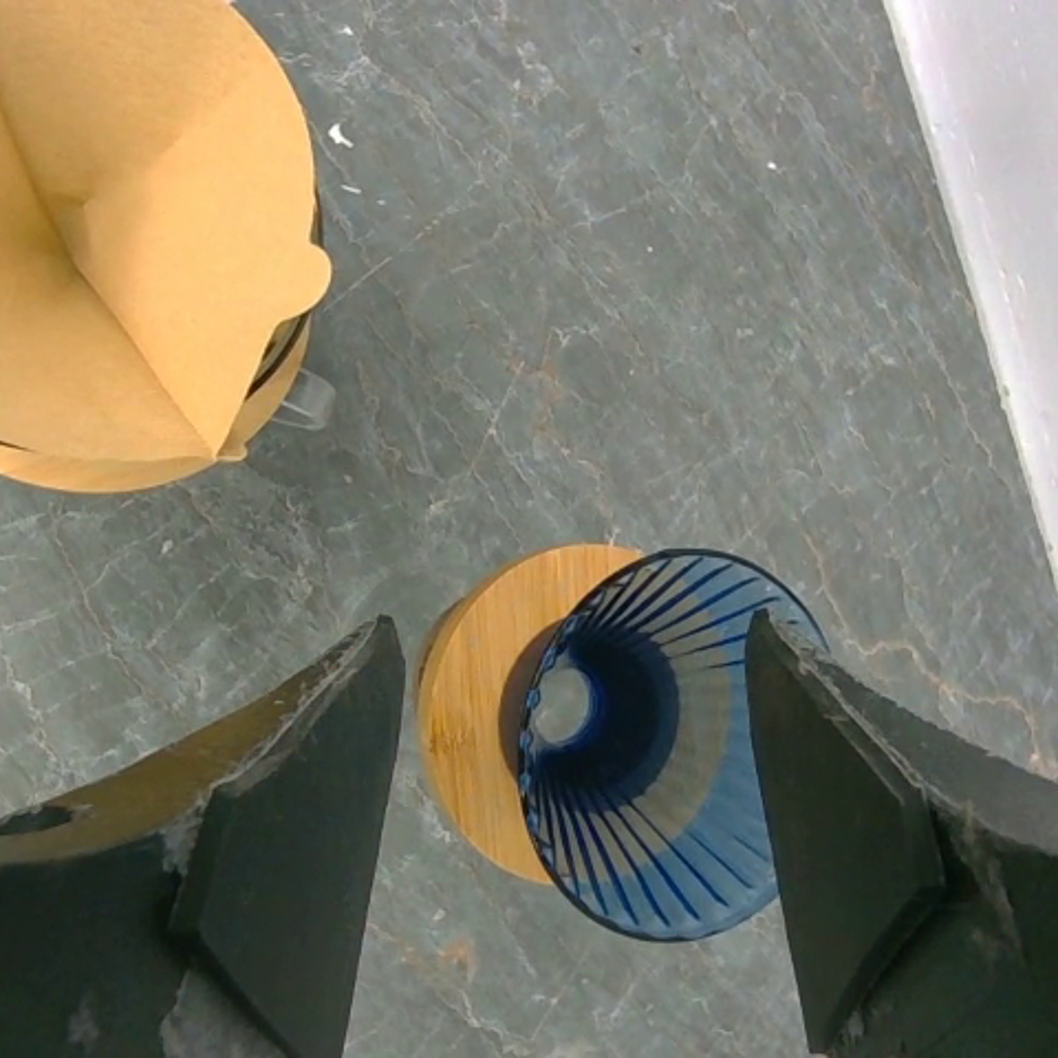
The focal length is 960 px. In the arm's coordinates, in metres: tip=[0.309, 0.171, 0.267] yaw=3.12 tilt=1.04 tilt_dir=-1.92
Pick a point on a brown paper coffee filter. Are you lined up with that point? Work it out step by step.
Brown paper coffee filter: pixel (47, 175)
Where the gripper would land if it went straight down: (260, 611)
Offset right in the image ≈ -0.077 m
Offset up in the image ≈ 0.114 m
Image right, in the arm's axes = (cos(yaw), sin(yaw)) = (cos(3.12), sin(3.12)) = (-1.000, 0.022)
Image up, in the arm's axes = (-sin(yaw), cos(yaw)) = (-0.022, -1.000)
Move = offset right · image right + offset up · image up = -0.077 · (-1.000, 0.022) + 0.114 · (-0.022, -1.000) = (0.074, -0.116) m
Target = tip + move = (0.309, 0.171) + (0.074, -0.116) = (0.383, 0.055) m
Distance to move = √(0.074² + (-0.116)²) = 0.138 m
Lined up (within 0.02 m)? 0.138 ≥ 0.02, so no
